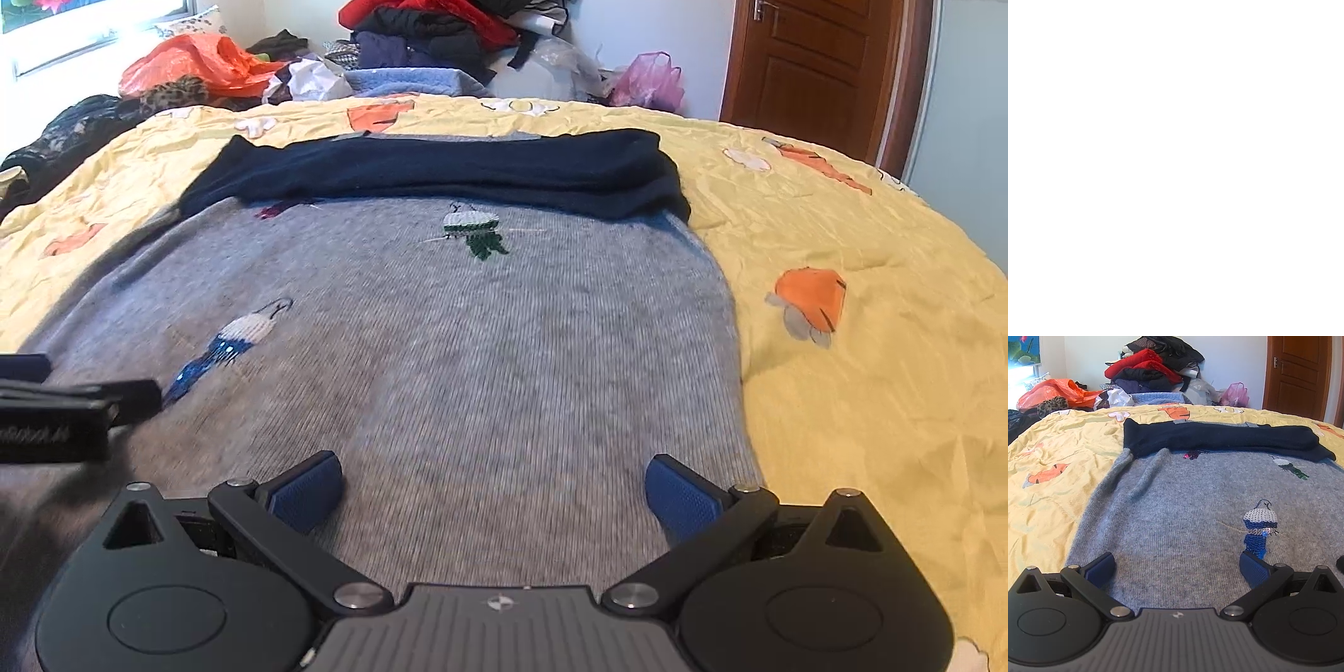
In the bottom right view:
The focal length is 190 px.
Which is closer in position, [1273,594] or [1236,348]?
[1273,594]

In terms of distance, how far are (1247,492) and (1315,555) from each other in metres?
0.104

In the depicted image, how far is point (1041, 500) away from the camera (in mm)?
202

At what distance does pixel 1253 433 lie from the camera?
1.093 ft

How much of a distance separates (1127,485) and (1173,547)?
0.098 meters

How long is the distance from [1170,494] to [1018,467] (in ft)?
0.998

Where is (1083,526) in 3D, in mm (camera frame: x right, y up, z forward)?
(-84, -21, 162)

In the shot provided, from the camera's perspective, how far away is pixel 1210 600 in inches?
4.57

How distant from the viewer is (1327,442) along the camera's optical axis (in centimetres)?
39.8

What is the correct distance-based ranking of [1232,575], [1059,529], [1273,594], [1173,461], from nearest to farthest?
[1273,594]
[1232,575]
[1059,529]
[1173,461]

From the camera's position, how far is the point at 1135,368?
52.36 inches

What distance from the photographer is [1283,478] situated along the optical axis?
0.772 feet

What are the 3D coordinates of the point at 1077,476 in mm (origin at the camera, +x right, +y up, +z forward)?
(-136, 39, 241)

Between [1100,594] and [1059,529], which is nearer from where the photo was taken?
[1100,594]

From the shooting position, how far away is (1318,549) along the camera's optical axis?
14.0cm

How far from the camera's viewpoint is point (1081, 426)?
44.4 cm

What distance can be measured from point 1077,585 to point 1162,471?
0.187 metres

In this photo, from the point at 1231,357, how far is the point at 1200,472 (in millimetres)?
2272

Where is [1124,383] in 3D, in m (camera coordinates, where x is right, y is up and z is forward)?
(-0.436, 1.017, 1.354)

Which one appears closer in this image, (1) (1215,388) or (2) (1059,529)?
(2) (1059,529)

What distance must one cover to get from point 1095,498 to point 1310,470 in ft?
1.038

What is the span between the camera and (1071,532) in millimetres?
166

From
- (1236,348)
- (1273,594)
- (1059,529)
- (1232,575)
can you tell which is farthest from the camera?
(1236,348)
